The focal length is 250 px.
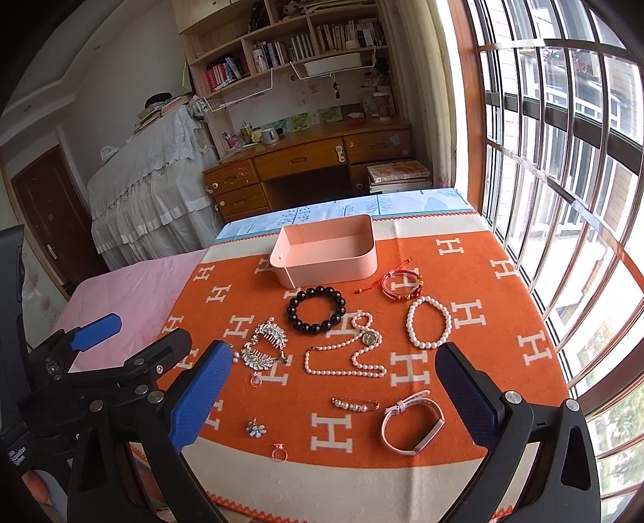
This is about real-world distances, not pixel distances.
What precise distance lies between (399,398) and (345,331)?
11.9 centimetres

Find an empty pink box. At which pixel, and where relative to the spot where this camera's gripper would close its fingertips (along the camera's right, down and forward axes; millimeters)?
[328,252], offset (-7, -79, 331)

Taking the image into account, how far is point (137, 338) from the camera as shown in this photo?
587mm

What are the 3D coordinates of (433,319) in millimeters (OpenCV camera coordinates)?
(134, 58, 304)

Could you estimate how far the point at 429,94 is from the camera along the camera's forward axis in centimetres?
60.8

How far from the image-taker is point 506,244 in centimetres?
78.3

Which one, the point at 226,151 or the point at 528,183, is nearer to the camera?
the point at 528,183

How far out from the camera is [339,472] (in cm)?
19.3

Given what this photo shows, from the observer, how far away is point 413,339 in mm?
288

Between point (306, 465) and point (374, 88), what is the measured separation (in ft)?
5.903

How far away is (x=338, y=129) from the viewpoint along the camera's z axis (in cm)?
116.1

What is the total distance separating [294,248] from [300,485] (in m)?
0.416

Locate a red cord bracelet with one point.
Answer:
[401, 284]

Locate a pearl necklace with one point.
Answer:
(346,354)

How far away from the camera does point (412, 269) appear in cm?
38.0

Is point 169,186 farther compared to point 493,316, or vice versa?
point 169,186

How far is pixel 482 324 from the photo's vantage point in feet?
0.904

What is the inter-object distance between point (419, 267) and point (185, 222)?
1.511 m

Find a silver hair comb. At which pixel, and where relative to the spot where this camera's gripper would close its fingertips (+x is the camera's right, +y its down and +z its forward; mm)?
(257, 361), offset (-103, 83, 185)

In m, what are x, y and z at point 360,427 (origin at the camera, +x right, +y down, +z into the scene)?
(0.030, 0.163, 0.227)

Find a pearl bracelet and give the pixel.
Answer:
(429, 322)

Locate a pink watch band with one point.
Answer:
(411, 423)

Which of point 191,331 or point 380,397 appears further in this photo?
point 191,331
